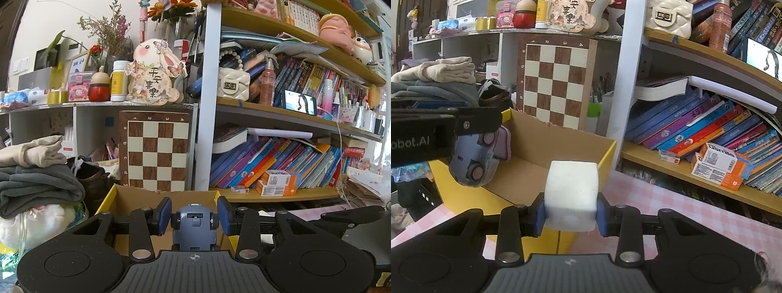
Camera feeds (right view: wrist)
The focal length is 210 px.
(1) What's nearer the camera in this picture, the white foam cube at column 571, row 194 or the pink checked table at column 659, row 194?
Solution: The white foam cube is closer.
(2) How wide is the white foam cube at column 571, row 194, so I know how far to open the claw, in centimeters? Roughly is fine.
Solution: Roughly 3 cm.
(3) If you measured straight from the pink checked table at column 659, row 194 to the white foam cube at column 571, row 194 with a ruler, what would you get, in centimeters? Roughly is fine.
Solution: My estimate is 37 cm.
